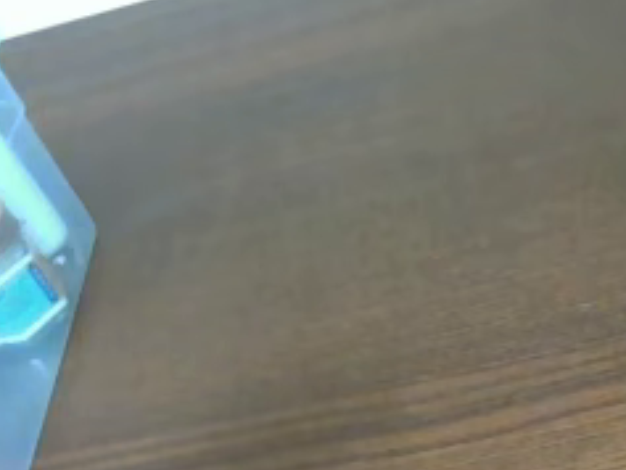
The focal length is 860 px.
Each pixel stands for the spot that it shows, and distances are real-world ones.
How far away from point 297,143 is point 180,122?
8.1cm

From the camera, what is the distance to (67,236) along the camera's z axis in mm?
400

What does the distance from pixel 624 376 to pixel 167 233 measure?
8.87 inches

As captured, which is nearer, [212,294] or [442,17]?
[212,294]

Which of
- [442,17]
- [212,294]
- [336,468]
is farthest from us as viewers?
[442,17]

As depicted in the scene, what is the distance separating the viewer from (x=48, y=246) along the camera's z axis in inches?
15.11

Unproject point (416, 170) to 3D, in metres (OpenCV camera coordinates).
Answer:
(0.046, -0.028, 0.381)

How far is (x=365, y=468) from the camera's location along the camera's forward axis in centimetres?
27.2

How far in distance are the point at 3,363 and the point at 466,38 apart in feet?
0.88

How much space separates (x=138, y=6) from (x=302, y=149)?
24.7 centimetres

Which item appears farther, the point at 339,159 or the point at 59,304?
the point at 339,159

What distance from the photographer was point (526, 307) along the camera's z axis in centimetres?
29.7

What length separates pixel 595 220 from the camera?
31.9 cm

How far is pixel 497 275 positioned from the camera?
31.5cm

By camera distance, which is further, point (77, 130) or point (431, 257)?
point (77, 130)

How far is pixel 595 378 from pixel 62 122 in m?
0.36

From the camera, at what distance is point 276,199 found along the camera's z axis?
402 millimetres

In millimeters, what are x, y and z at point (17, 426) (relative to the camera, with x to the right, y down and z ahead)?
(-102, 69, 327)

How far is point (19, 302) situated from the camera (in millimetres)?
348

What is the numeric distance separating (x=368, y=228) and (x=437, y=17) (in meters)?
0.17

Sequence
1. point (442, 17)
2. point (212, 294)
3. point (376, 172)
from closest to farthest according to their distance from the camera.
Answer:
point (212, 294)
point (376, 172)
point (442, 17)

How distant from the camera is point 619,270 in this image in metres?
0.29

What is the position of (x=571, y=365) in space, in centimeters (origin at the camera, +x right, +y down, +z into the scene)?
(8.5, 4.3, 27.1)
